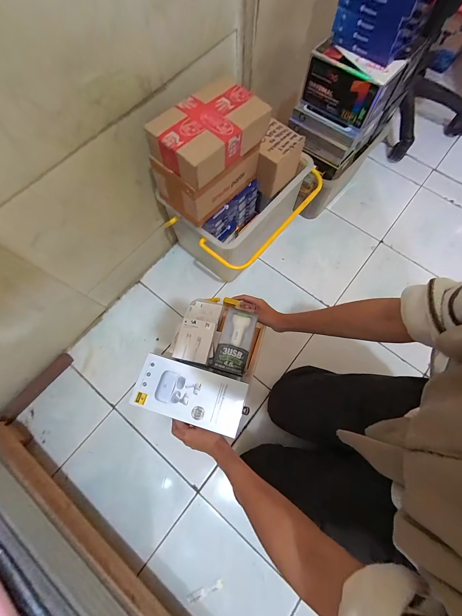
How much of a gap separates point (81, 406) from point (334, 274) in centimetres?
82.6

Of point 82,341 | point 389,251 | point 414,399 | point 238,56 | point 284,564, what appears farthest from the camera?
point 389,251

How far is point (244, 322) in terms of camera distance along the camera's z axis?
1.599 ft

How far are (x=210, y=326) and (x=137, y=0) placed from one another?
19.36 inches

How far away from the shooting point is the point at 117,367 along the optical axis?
0.69m

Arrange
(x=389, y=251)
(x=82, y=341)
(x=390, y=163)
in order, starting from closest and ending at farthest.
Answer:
1. (x=82, y=341)
2. (x=389, y=251)
3. (x=390, y=163)

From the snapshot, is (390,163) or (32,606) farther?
(390,163)

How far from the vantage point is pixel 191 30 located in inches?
18.13

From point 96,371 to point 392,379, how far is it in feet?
2.37

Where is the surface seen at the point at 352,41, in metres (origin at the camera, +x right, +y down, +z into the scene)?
(0.261, -0.572, 0.528)

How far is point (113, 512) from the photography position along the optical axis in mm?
589

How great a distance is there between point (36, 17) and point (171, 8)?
0.713 ft

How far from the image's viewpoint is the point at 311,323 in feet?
1.57

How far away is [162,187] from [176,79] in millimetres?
205

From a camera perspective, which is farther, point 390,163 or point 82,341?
point 390,163

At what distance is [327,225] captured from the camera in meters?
0.84

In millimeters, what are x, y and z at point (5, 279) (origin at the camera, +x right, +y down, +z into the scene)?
(-403, -51, 441)

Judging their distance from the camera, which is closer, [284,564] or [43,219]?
[284,564]

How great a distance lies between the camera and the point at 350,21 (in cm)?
51.0

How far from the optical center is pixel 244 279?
0.77m

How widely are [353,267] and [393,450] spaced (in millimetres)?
570

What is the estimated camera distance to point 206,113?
0.43 metres

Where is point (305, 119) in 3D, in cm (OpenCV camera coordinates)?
(18.8, -47.4, 61.8)
